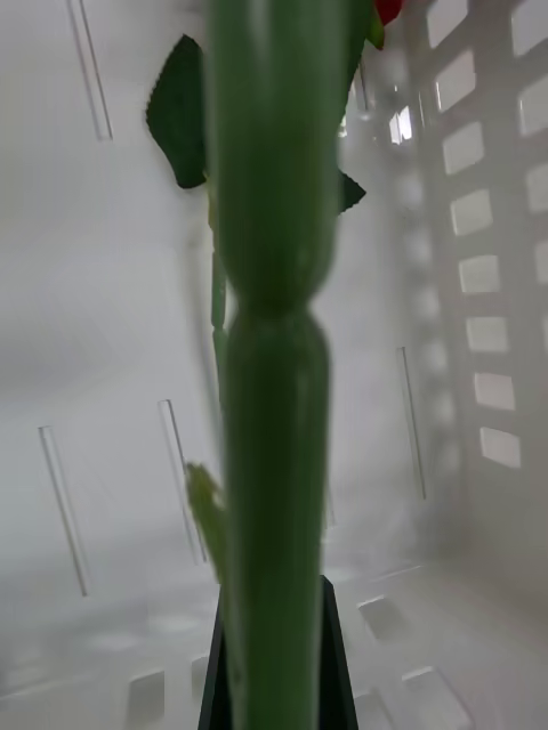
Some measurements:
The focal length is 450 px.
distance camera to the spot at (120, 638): 189mm
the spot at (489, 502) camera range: 200mm
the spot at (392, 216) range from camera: 191mm
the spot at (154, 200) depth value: 178mm
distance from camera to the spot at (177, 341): 181mm
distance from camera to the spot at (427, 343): 198mm
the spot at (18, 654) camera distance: 181mm
